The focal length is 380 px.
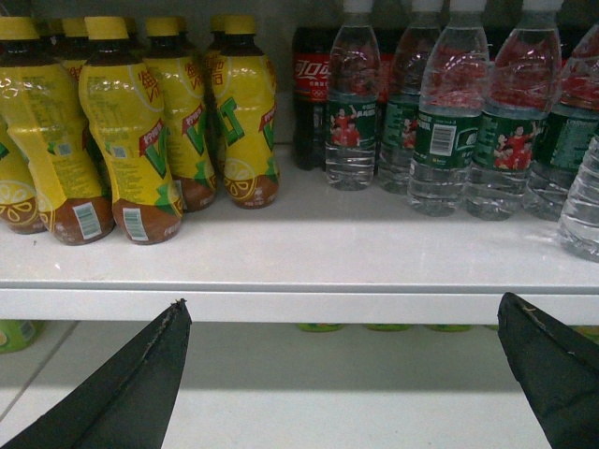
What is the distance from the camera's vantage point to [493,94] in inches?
14.62

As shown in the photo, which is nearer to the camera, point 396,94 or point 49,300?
point 49,300

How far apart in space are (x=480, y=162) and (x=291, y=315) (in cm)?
26.2

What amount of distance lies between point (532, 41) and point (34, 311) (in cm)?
51.8

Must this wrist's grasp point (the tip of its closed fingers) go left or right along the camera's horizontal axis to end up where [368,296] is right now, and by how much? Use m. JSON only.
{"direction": "right", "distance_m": 0.045}

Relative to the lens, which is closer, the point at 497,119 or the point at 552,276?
the point at 552,276

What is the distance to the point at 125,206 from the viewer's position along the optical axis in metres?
0.36

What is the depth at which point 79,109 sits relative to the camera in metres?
0.34

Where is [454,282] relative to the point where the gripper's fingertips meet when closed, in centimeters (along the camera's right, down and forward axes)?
(12.3, 2.2, 23.5)

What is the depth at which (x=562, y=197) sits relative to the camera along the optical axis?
0.41 meters

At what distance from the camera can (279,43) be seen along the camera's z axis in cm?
54.0

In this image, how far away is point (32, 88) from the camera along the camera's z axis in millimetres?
309

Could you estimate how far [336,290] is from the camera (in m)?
0.34

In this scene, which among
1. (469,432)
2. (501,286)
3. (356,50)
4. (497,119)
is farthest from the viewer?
(469,432)

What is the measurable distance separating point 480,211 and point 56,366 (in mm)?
639

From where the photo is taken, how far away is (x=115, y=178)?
349mm

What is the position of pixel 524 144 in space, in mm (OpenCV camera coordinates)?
(220, -89, 377)

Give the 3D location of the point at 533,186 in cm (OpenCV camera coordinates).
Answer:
(25.8, -5.3, 42.4)

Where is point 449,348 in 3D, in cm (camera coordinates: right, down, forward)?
(22.5, 18.3, 59.0)

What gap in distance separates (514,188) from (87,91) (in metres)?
0.42

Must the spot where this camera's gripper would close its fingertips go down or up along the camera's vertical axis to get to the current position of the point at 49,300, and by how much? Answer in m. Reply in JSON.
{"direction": "down", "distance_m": 0.038}

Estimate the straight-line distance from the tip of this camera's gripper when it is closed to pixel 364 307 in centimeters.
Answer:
24.0

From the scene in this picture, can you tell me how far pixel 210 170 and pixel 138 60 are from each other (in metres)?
0.15

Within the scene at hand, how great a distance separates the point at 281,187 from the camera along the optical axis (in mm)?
511

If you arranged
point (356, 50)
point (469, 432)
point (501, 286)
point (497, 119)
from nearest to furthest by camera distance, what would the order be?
1. point (501, 286)
2. point (497, 119)
3. point (356, 50)
4. point (469, 432)

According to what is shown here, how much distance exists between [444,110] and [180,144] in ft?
0.91

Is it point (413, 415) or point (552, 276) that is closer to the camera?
point (552, 276)
